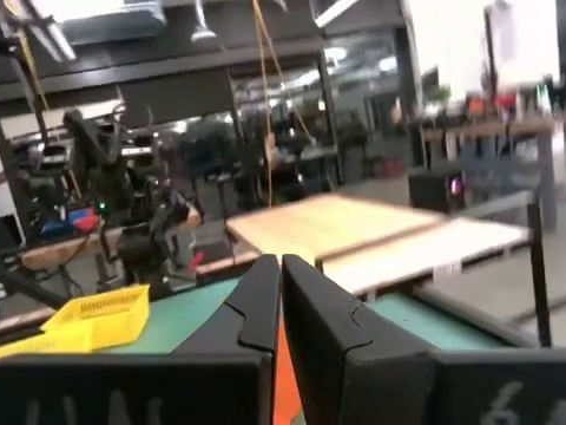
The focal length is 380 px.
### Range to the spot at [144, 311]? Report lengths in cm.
Approx. 64.2 cm

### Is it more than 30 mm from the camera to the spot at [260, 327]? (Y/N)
Y

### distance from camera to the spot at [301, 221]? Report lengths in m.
Approx. 0.555 m

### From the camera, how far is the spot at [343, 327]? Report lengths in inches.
Approx. 2.7 in

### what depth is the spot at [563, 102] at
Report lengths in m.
Approx. 3.146 m

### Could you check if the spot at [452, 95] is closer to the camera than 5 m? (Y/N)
Y

